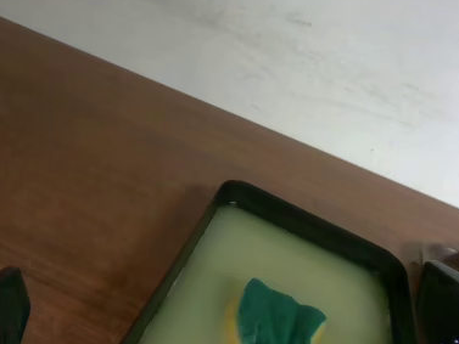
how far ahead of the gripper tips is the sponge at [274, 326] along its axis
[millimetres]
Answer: 135 mm
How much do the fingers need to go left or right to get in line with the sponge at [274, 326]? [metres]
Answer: Right: 0.037 m
